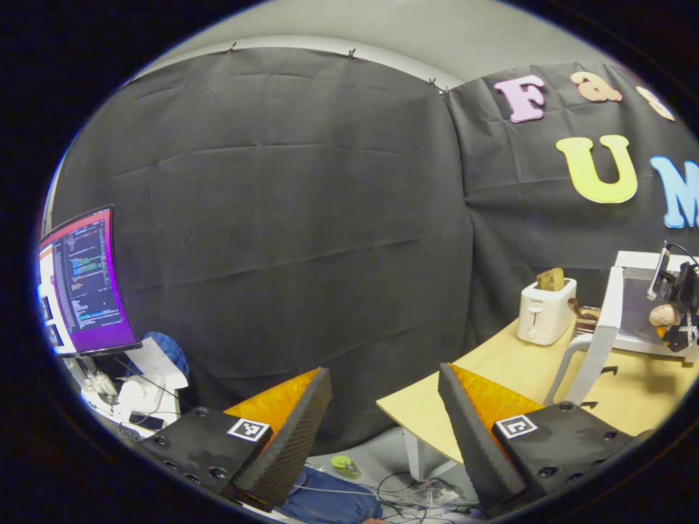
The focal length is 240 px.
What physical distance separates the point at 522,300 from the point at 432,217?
0.506m

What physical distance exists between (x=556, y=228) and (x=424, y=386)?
845mm

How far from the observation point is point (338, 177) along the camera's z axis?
2.297ft

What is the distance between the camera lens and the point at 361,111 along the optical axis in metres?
0.717

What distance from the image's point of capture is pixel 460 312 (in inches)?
38.37

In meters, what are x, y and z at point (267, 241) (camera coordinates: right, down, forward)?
(-0.231, -0.063, 0.620)

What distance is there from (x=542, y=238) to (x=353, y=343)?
2.932ft

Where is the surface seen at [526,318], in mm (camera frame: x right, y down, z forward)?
(500, 186, 507)

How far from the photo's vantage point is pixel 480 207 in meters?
0.955

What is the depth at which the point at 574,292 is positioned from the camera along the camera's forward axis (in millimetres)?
478

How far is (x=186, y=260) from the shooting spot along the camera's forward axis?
0.523 m

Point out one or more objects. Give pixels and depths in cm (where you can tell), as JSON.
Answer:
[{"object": "bun", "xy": [663, 314]}, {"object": "white toaster", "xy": [545, 311], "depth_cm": 44.7}, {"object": "microwave", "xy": [634, 306]}, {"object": "counter", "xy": [528, 363], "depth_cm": 40.8}, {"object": "black cloth wall", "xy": [281, 218], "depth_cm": 63.3}, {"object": "lit monitor", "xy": [84, 280]}]

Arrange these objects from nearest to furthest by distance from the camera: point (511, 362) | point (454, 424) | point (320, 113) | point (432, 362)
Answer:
point (454, 424) → point (511, 362) → point (320, 113) → point (432, 362)

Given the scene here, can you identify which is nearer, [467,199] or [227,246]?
[227,246]

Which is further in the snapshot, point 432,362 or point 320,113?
point 432,362

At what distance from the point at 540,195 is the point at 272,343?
1.177 meters

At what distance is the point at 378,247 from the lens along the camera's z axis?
2.535 feet

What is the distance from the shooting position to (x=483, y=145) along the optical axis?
85.4 centimetres
